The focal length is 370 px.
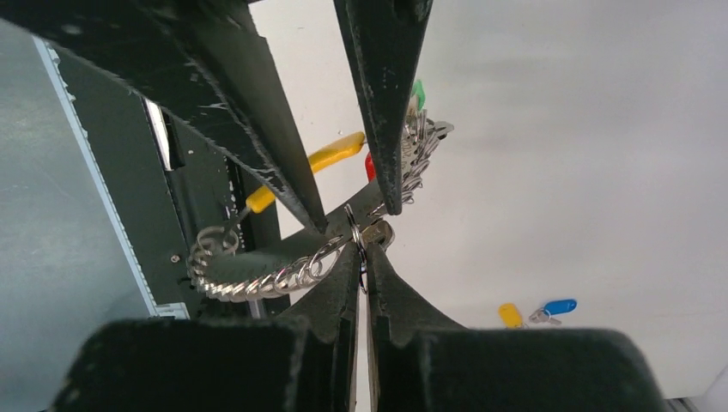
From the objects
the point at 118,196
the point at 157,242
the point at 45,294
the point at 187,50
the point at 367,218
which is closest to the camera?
the point at 187,50

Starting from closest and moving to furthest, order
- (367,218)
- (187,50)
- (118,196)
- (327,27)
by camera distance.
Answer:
1. (187,50)
2. (367,218)
3. (327,27)
4. (118,196)

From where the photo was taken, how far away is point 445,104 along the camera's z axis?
13.65 inches

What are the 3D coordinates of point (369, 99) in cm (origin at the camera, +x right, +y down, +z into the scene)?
(0.1, -2.5, 8.8)

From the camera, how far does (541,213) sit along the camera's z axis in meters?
0.422

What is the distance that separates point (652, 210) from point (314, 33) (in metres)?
0.432

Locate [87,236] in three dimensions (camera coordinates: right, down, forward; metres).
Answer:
(-0.294, 0.032, 0.384)

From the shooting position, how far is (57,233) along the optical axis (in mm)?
379

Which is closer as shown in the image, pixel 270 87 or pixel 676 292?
pixel 270 87

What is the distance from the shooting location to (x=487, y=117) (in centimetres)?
35.7

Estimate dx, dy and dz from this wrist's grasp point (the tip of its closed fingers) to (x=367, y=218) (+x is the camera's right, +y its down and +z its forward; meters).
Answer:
(0.002, -0.012, 0.003)

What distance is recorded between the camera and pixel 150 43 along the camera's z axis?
0.212 ft

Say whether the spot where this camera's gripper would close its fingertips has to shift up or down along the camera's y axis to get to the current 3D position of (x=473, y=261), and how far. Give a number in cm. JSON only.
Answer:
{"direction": "down", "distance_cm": 5.0}

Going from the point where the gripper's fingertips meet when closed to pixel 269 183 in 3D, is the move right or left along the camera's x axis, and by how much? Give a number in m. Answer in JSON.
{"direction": "left", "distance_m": 0.026}

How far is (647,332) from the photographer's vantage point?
0.555 m

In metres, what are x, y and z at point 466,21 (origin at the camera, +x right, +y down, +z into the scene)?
(0.084, -0.157, 0.312)

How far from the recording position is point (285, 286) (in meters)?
0.153

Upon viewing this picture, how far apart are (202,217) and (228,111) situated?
33.5 cm

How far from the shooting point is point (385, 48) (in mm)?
77

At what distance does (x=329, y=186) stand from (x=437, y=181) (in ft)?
0.372

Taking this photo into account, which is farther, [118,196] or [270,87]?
[118,196]

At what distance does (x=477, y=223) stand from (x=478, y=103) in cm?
14.0

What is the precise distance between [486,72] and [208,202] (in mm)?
298

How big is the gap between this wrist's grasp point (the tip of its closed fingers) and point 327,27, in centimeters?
23.0

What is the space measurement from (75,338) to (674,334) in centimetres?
84.6

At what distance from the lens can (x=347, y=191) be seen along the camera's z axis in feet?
1.275

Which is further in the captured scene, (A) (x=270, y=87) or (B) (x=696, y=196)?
(B) (x=696, y=196)
